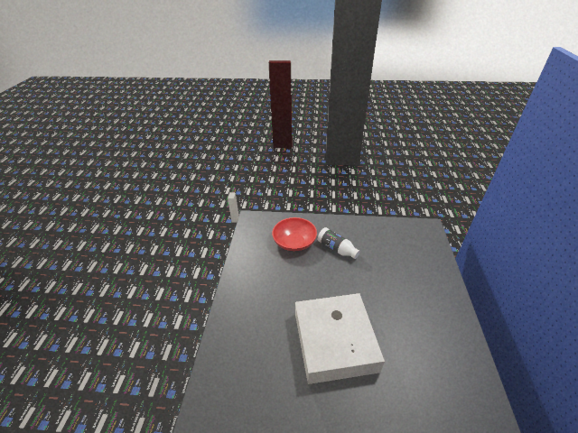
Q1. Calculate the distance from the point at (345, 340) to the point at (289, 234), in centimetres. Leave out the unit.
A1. 45.2

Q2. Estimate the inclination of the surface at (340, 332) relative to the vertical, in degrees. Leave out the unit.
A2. 90

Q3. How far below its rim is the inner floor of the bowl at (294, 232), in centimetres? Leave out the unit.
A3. 3.9

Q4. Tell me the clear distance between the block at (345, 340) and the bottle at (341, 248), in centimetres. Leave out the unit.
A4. 15.9

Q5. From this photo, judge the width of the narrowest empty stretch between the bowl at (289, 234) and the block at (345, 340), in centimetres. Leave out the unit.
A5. 20.9

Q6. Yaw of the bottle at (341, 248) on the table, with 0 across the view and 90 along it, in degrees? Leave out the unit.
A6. 42

